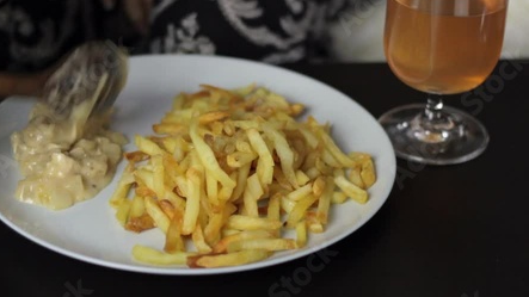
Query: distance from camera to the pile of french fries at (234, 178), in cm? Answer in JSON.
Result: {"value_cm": 84.8}
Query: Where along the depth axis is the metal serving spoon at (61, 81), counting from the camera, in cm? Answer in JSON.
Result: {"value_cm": 91.0}
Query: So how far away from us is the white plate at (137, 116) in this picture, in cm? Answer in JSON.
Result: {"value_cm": 96.8}
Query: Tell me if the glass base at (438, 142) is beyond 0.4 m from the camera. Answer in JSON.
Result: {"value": true}
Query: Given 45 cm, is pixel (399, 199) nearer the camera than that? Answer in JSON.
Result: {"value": false}
